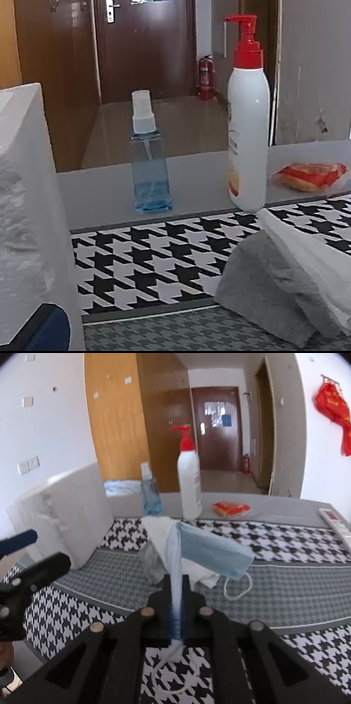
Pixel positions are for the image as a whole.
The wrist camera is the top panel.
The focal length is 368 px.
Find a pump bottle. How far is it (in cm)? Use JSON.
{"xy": [247, 124], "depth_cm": 34.4}
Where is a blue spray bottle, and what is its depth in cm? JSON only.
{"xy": [150, 166], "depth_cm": 36.9}
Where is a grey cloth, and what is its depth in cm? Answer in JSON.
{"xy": [265, 297], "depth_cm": 26.2}
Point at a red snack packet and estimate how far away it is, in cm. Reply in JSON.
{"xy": [313, 175], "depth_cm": 41.8}
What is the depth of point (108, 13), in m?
3.24
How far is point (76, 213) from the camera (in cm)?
39.1
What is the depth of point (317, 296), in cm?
21.8
